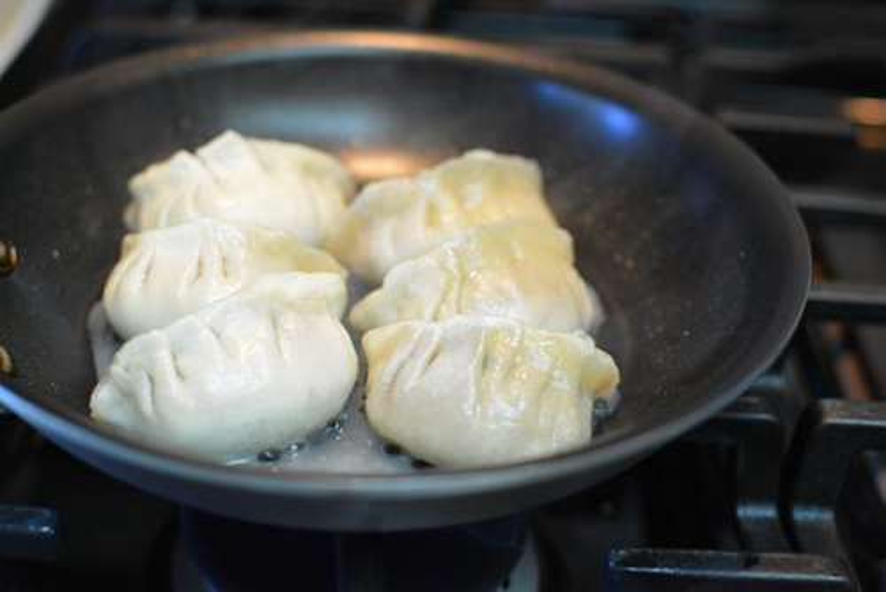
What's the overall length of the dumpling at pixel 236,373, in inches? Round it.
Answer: 3 inches
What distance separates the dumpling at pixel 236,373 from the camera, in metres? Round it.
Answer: 0.44 metres
